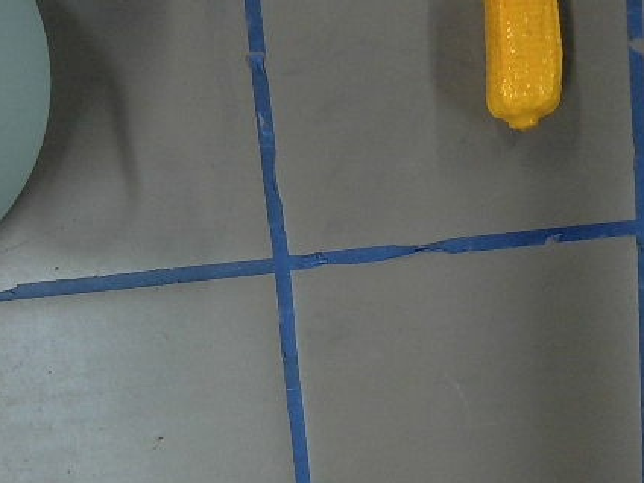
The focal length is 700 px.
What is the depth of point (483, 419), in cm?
47.2
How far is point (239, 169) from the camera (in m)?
0.447
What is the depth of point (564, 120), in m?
0.444
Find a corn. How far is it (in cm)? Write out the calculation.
Pixel: (524, 55)
Edge pixels: (485, 23), (557, 20)
Size in pixels = sqrt((557 - 485)**2 + (23 - 20)**2) = 72 px
Real size ~ 4.0 cm
Distance = focal length * real size / size in pixels = 700 * 4.0 / 72 = 38.9 cm
